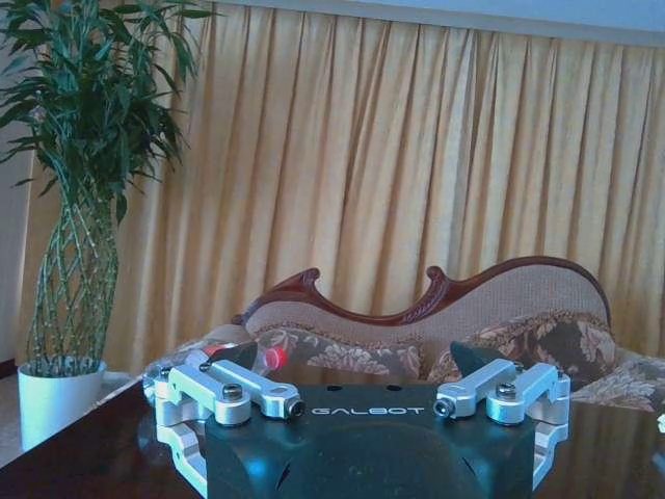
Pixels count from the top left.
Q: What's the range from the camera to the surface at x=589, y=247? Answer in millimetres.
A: Approx. 2369 millimetres
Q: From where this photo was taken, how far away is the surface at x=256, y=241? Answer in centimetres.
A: Approx. 242.1 centimetres
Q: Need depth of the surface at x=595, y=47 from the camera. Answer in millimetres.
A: Approx. 2368 millimetres
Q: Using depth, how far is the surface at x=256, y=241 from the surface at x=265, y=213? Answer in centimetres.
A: Approx. 17.4 centimetres
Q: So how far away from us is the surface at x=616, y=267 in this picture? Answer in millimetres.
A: Approx. 2386 millimetres
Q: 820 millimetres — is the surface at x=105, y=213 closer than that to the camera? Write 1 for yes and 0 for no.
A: 0
